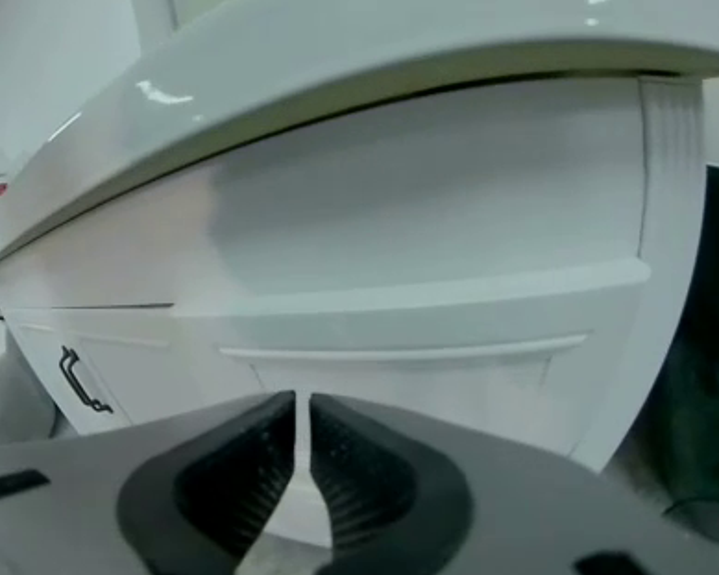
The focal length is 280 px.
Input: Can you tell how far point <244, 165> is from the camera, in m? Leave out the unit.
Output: 0.125
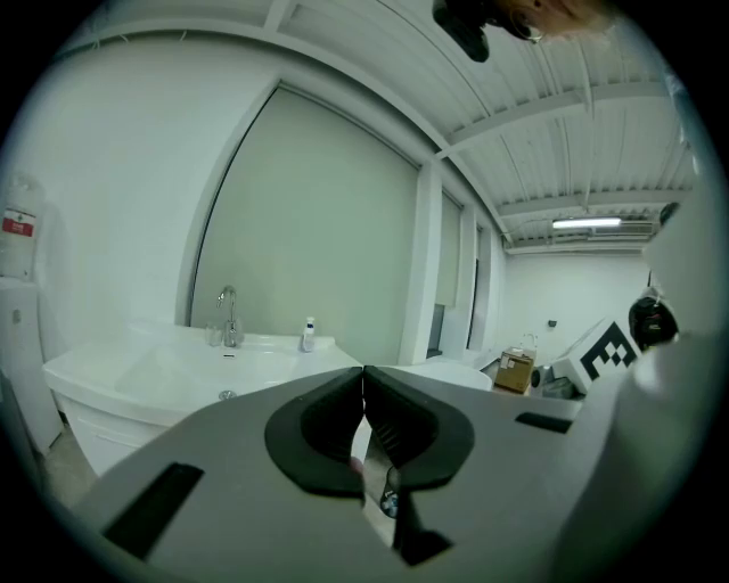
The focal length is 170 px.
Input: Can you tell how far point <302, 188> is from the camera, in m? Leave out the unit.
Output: 0.886
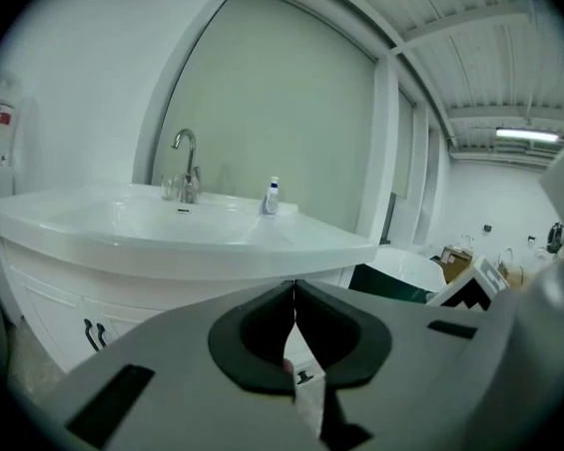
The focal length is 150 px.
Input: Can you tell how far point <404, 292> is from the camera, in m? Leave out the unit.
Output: 0.381
